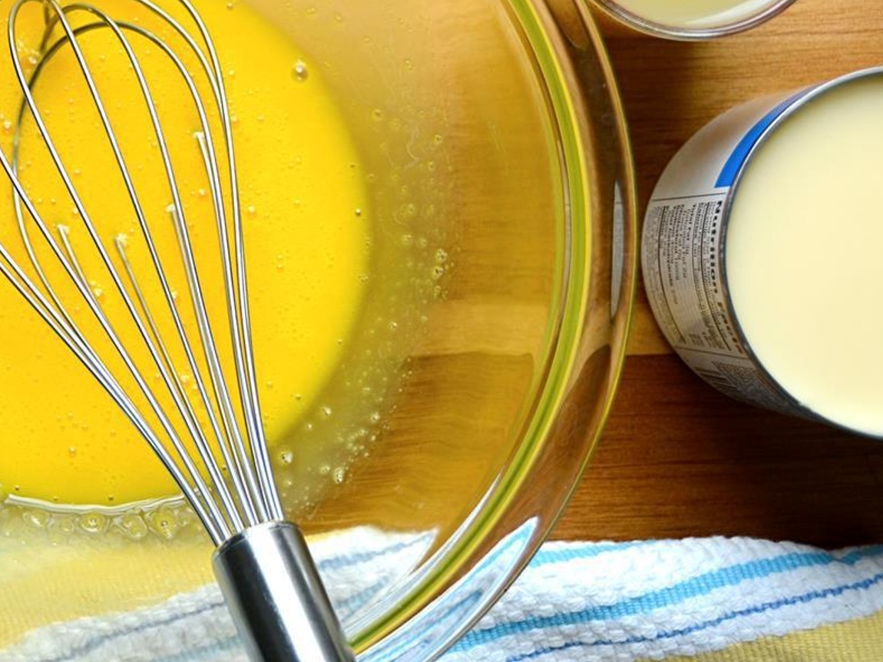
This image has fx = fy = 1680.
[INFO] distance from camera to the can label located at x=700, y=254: 36 cm
